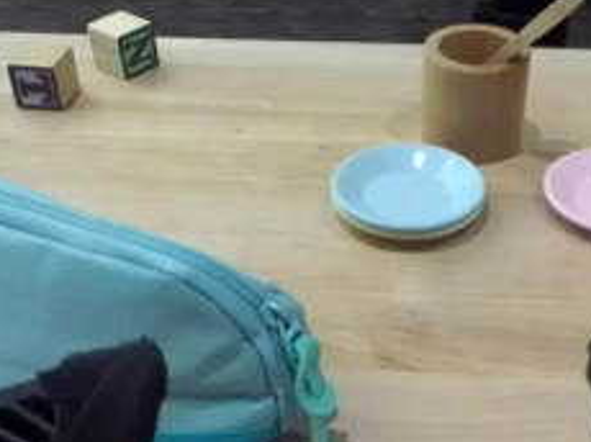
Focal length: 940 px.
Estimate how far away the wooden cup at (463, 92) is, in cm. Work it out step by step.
Real span ≈ 5.4 cm
Opposite edges: (425, 91), (525, 96)
Apparent span = √((525 - 425)² + (96 - 91)²) = 100 px
Distance = focal length × real span / apparent span = 940 × 5.4 / 100 = 50.8 cm
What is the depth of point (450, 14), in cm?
273.4
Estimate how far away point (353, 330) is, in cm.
42.1
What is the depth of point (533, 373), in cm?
40.0
